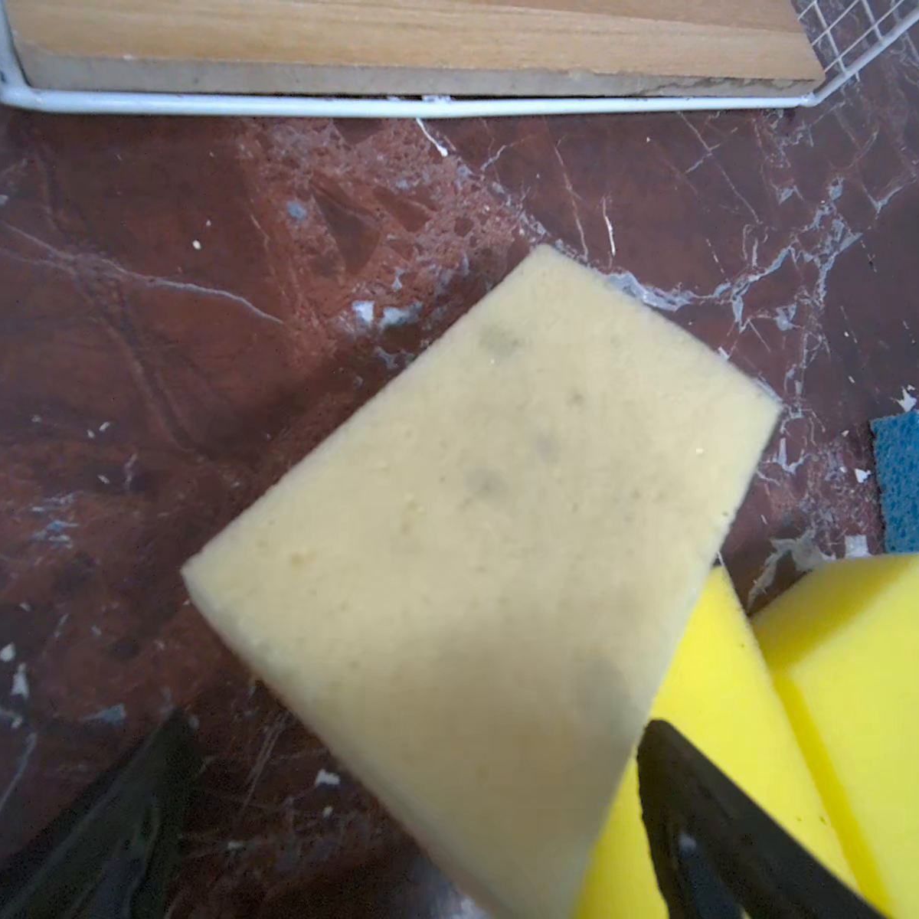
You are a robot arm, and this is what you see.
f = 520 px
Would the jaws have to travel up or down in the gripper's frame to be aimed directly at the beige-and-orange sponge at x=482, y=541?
up
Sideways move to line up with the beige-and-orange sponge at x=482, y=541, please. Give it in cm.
1.4 cm right
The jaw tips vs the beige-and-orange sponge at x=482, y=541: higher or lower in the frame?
lower
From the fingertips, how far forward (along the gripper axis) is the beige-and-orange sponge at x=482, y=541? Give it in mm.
16 mm
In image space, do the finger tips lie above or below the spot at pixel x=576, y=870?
above
